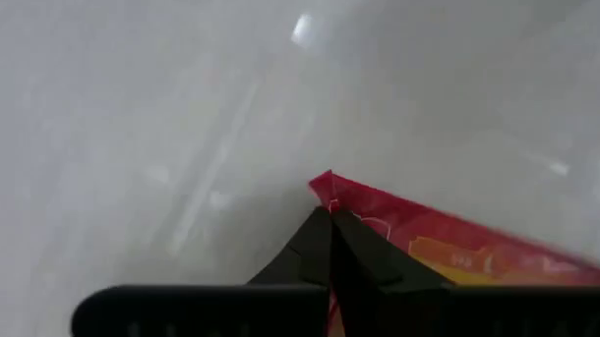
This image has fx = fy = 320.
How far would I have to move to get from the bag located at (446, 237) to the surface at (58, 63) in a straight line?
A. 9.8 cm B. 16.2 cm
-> B
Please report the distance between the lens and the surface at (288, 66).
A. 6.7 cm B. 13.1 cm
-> B
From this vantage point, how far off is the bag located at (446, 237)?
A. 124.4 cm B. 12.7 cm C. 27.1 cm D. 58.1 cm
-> B
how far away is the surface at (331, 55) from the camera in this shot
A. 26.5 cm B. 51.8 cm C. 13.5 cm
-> C
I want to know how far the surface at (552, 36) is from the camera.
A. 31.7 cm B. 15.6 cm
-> B
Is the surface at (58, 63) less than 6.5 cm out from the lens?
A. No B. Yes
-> A
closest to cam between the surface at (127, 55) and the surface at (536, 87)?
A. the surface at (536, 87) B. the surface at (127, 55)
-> B
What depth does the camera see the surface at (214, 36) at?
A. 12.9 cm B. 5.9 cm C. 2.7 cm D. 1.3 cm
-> A
